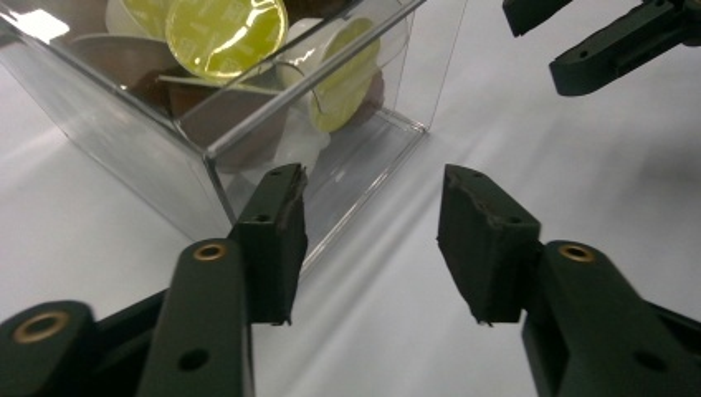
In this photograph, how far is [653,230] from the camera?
0.681ft

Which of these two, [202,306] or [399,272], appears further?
[399,272]

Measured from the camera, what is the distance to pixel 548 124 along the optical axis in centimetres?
25.6

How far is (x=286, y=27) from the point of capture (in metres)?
0.163

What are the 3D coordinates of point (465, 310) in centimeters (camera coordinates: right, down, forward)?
(5.7, 5.5, 17.8)

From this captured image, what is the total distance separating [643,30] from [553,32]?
22.1 centimetres

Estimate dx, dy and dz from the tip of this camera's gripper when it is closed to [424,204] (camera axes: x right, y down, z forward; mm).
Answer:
(34, -4, 100)

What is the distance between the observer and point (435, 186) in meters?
0.222

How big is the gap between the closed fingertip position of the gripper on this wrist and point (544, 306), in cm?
5.4

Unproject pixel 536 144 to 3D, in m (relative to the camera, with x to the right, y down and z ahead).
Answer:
(0.127, -0.037, 0.244)

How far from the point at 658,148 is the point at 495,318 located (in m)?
0.249

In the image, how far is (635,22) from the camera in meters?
0.134

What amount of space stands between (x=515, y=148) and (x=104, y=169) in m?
0.266

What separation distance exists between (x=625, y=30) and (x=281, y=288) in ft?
0.513

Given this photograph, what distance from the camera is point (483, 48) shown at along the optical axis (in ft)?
1.007

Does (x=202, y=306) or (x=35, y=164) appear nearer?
(x=202, y=306)

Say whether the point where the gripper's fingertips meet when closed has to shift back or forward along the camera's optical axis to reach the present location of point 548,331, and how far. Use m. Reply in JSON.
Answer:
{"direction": "back", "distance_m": 0.044}

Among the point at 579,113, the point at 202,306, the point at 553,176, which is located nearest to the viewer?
the point at 202,306

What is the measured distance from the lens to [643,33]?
135 mm

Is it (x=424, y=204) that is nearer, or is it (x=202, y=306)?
(x=202, y=306)

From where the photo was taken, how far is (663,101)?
10.70 inches

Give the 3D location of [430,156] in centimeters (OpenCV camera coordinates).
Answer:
(5.2, -2.8, 23.5)

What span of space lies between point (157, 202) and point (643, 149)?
0.312 meters

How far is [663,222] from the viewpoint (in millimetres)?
211

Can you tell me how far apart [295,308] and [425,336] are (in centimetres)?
6.5

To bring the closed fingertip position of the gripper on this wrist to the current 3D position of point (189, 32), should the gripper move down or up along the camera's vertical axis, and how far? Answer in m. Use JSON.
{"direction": "up", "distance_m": 0.082}

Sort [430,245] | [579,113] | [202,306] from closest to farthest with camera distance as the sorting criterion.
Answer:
[202,306] → [430,245] → [579,113]
